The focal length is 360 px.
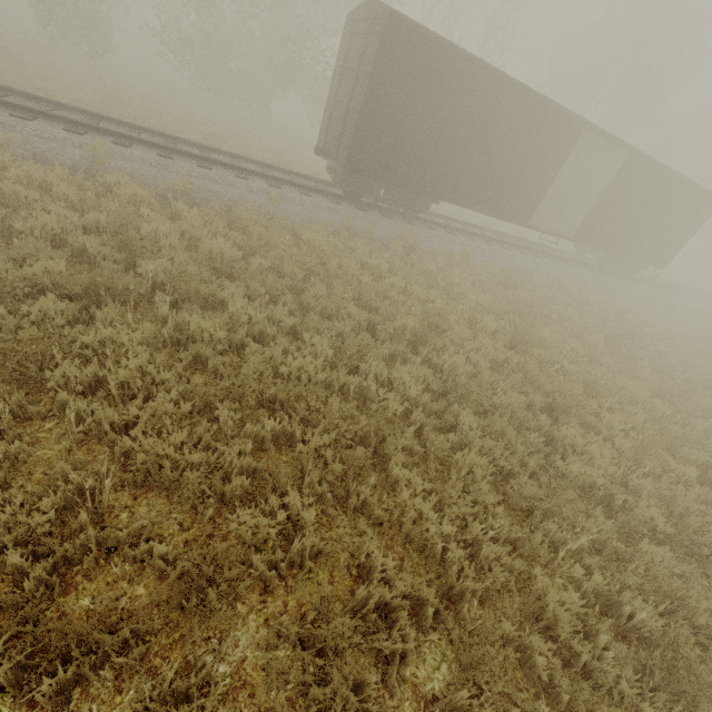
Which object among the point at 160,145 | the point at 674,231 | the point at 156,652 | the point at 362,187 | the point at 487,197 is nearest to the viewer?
the point at 156,652

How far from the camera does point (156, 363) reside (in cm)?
425

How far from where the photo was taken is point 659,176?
14.6 meters

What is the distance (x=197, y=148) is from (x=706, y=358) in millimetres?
18889

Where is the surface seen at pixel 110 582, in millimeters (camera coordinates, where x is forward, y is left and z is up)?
(2787, 1920, -1772)

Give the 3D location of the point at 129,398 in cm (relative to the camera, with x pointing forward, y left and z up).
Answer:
(404, 257, -49)

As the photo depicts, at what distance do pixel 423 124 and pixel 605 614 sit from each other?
1167 cm

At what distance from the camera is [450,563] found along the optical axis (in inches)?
144

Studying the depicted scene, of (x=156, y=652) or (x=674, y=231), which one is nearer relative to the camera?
(x=156, y=652)

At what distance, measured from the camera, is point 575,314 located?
1094 cm

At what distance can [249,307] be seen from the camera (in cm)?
541

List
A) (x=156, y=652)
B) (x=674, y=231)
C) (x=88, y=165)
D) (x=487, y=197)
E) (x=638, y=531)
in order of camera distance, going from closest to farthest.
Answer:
(x=156, y=652)
(x=638, y=531)
(x=88, y=165)
(x=487, y=197)
(x=674, y=231)

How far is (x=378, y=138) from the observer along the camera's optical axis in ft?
33.8

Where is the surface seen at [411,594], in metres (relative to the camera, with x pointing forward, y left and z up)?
(3.21, -0.50, -2.15)

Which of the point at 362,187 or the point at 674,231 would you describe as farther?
the point at 674,231

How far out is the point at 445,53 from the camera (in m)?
9.49

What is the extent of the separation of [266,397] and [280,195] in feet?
26.9

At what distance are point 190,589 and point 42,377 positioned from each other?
8.48 ft

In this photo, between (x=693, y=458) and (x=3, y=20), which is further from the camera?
(x=3, y=20)

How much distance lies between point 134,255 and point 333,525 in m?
5.39

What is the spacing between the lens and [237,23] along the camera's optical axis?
73.3ft

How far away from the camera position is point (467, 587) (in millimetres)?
3436
